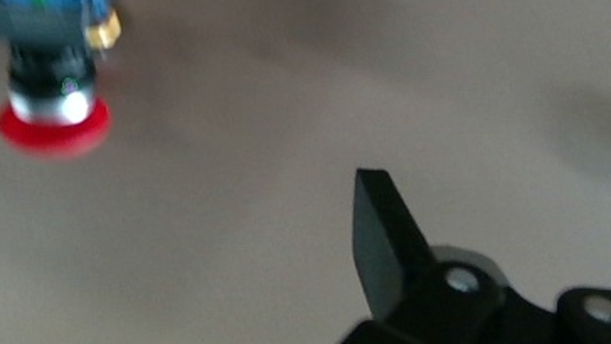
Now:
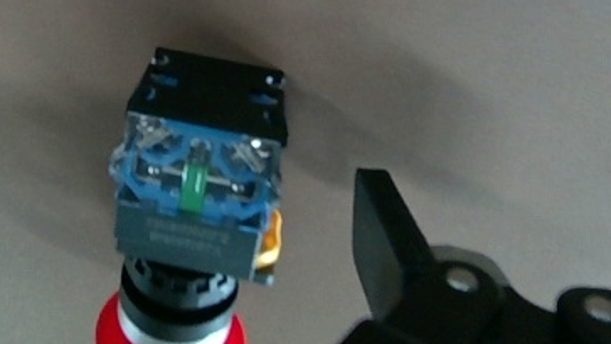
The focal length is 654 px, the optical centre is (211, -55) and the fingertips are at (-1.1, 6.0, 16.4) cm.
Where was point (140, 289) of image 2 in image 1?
[19, 71]
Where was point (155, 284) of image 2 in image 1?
[27, 66]
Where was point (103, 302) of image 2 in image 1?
[0, 100]
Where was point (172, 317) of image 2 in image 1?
[41, 87]
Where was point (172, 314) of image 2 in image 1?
[41, 86]
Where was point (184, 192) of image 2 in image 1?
out of view
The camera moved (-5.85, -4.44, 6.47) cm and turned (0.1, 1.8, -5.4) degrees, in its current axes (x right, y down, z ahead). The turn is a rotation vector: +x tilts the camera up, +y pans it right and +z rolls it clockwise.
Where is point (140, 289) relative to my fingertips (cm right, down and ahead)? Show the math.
Match in image 1: (19, 71)
Lens distortion: small
With the camera's turn undone = (19, 71) rotated by (-0.1, -1.8, 5.4) degrees = (-15, 54)
Disparity in y = 54 - 289 = -235 px
Pixels from centre = 54 - (-55) = 109 px
Depth = (focal length × move down - pixels from centre × move ahead) / disparity = (654 × (-4.44) - 109 × 6.47) / (-235) = (-2903.76 - 705.23) / (-235) = -3608.99 / (-235) = 15.4 cm
Right of the camera = (x - centre x) × depth / focal length = (140 - 211) × 15.4 / 654 = -1.7 cm
Down from the camera = (y - centre y) × depth / focal length = (289 - (-55)) × 15.4 / 654 = 8.1 cm
Offset = (right, down, depth) - fingertips = (-1.7, 8.1, 15.4) - (-1.1, 6.0, 16.4) = (-0.6, 2.1, -1.0) cm
If I closed now, would that point be between the fingertips? no
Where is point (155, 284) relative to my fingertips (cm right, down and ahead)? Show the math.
Match in image 1: (27, 66)
Lens distortion: small
With the camera's turn undone = (27, 66) rotated by (-0.1, -1.8, 5.4) degrees = (-6, 49)
Disparity in y = 49 - 284 = -235 px
Pixels from centre = 49 - (-55) = 104 px
Depth = (focal length × move down - pixels from centre × move ahead) / disparity = (654 × (-4.44) - 104 × 6.47) / (-235) = (-2903.76 - 672.88) / (-235) = -3576.64 / (-235) = 15.2 cm
Right of the camera = (x - centre x) × depth / focal length = (155 - 211) × 15.2 / 654 = -1.3 cm
Down from the camera = (y - centre y) × depth / focal length = (284 - (-55)) × 15.2 / 654 = 7.9 cm
Offset = (right, down, depth) - fingertips = (-1.3, 7.9, 15.2) - (-1.1, 6.0, 16.4) = (-0.2, 1.9, -1.2) cm
If I closed now, would that point be between the fingertips? no
